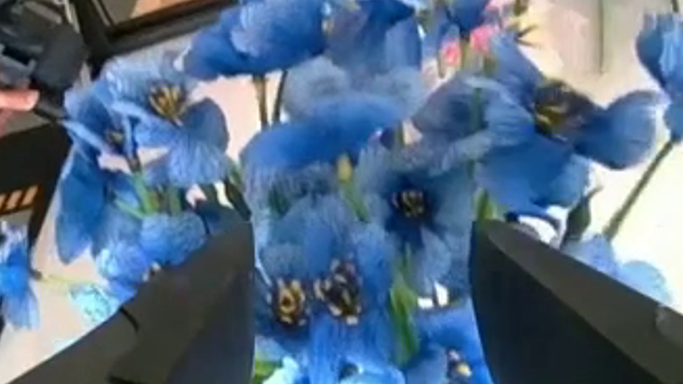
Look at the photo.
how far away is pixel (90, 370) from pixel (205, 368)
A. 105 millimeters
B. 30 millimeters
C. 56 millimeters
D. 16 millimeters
D. 16 millimeters
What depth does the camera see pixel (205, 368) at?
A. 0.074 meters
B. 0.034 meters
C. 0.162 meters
A. 0.074 meters
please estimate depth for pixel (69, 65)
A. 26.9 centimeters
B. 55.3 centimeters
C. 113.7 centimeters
B. 55.3 centimeters
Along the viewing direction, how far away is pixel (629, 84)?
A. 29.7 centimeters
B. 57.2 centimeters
B. 57.2 centimeters
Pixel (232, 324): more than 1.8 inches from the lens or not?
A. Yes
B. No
A. Yes
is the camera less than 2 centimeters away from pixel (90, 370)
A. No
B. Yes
A. No
